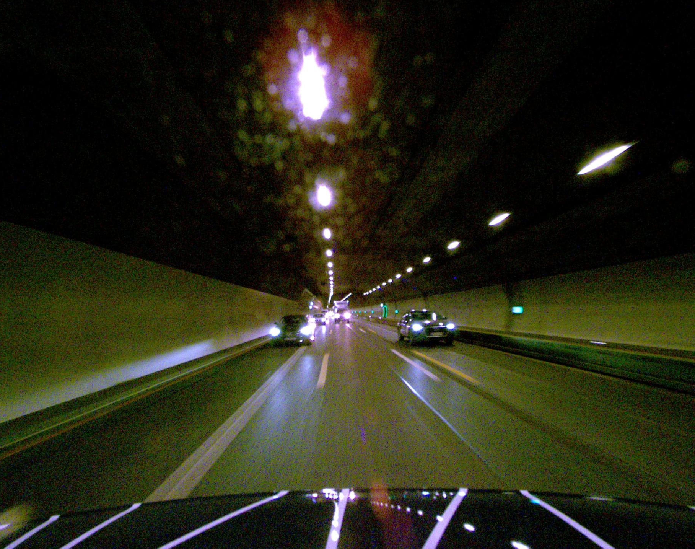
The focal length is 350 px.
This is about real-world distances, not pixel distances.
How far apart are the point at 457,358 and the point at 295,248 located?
10840 mm

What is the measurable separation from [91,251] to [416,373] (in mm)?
7783

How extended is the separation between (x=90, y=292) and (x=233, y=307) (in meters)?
10.0

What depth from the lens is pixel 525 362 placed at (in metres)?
10.1

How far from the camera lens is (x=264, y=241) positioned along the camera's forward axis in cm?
1646

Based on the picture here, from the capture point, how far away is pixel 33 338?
18.8ft

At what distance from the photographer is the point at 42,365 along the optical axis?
576 centimetres

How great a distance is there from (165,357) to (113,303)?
96.2 inches

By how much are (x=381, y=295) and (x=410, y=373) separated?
63.2 metres

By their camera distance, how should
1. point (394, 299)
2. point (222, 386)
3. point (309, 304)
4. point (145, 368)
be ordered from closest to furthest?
point (222, 386) < point (145, 368) < point (394, 299) < point (309, 304)

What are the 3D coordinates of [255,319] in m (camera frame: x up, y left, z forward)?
(-2.84, 5.75, 21.63)

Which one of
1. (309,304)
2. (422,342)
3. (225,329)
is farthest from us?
(309,304)

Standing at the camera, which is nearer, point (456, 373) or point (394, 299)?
point (456, 373)

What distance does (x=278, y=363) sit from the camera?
37.1 ft

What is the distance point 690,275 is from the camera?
1052cm

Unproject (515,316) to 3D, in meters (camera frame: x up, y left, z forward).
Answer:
(-2.51, -10.03, 20.66)

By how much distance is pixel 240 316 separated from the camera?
59.7ft

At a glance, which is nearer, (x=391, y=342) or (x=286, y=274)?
(x=391, y=342)

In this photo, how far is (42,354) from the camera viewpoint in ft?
19.1

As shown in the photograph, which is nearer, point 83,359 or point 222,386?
point 83,359

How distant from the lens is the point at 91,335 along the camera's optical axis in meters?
7.11

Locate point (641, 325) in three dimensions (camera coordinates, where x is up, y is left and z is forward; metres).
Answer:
(-1.79, -10.30, 12.10)

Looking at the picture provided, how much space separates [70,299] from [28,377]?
1706mm
